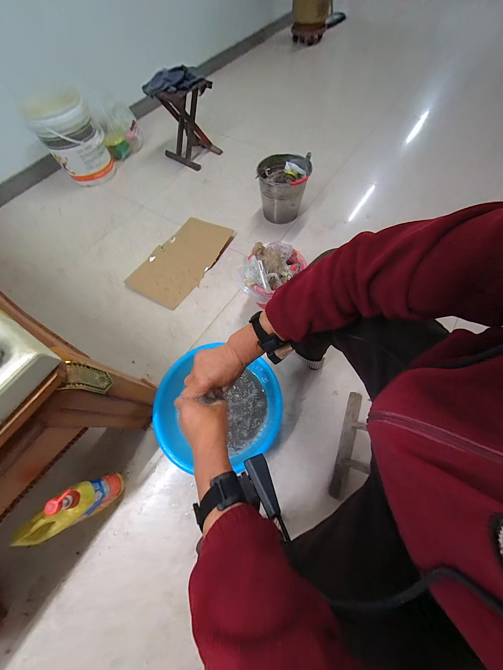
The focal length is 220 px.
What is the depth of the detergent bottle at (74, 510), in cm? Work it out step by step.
Edge pixels: (11, 541), (124, 479)
True span ≈ 33.2 cm
Span in pixels = √((124 − 11)² + (541 − 479)²) = 129 px
Depth = focal length × true span / span in pixels = 220 × 33.2 / 129 = 56.6 cm
